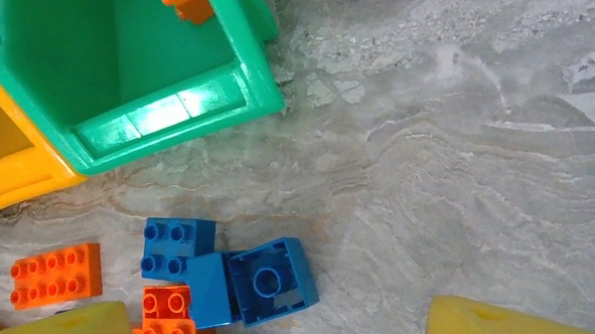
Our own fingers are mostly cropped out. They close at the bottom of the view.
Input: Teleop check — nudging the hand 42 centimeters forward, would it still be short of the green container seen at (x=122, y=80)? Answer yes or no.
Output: no
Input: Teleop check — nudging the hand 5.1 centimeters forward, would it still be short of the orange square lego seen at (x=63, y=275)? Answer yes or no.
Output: yes
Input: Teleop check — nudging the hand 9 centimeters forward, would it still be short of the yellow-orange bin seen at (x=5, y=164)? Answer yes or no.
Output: yes
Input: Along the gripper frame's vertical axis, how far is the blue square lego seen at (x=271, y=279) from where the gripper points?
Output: down: 51 millimeters
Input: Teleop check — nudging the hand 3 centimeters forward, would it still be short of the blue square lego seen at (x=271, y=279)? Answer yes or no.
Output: yes
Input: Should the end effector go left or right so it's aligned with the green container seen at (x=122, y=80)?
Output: left
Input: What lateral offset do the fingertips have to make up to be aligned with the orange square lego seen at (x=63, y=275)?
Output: left: 128 millimeters
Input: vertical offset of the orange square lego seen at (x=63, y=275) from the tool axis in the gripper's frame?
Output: down: 86 millimeters
